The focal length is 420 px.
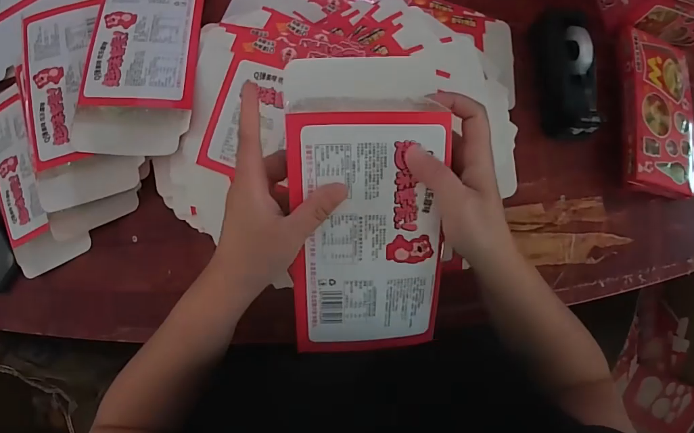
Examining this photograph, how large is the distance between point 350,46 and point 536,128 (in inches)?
9.79

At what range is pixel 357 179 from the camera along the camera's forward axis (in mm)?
310

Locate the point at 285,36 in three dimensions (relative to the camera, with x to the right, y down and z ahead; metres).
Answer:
(-0.059, -0.180, 0.384)

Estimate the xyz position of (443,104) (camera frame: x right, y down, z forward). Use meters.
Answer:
(0.073, -0.082, 0.295)

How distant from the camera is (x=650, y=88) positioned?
40.8 cm

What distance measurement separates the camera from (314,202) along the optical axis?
0.298m

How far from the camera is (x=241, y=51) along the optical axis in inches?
15.24

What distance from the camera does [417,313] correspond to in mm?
352

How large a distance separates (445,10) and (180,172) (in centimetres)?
36.8

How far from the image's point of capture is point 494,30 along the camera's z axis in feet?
1.484

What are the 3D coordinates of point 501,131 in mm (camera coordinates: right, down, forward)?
(159, -84, 397)

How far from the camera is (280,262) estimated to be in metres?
0.307

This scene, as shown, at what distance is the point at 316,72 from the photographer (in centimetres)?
31.7

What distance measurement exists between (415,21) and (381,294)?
26.5cm

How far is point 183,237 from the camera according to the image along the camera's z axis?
45.3cm
